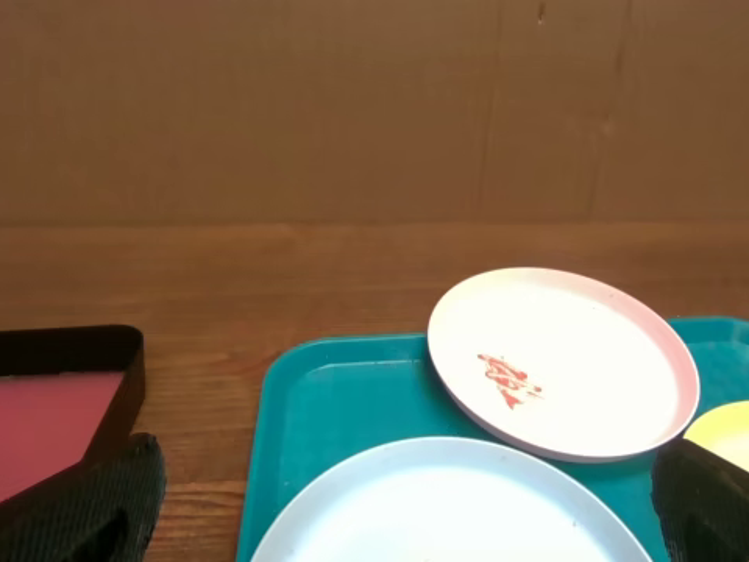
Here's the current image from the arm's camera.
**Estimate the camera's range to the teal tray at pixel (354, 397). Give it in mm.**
That's 347 mm.

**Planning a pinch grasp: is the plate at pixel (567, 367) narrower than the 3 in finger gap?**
No.

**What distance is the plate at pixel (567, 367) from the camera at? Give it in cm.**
Looks like 37.2 cm.

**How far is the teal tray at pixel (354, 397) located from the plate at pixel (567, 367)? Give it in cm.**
Straight line: 15.6 cm.

